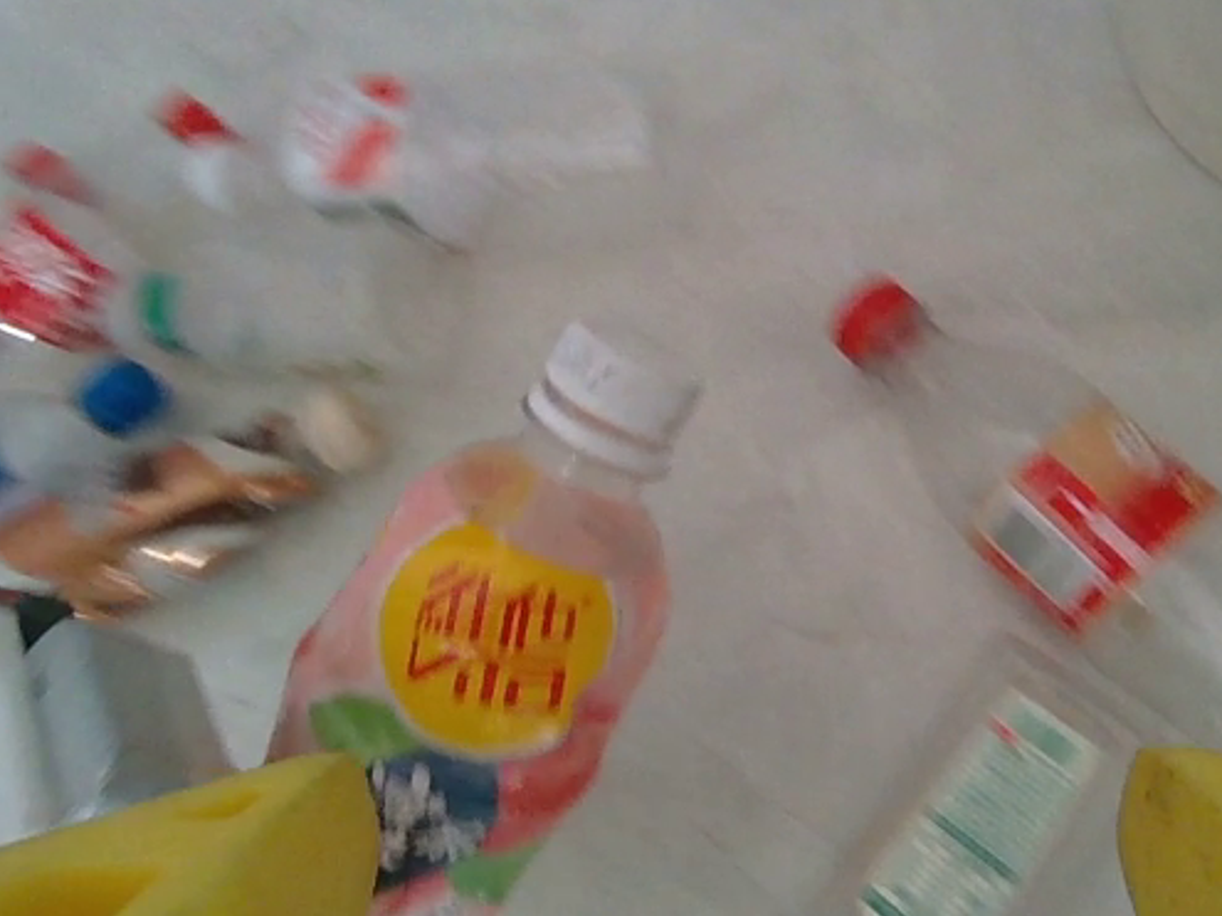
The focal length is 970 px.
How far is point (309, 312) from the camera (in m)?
0.379
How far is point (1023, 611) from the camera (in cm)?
32.4
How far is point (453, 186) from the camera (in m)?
0.391
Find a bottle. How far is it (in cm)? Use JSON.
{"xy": [480, 655], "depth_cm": 17.7}
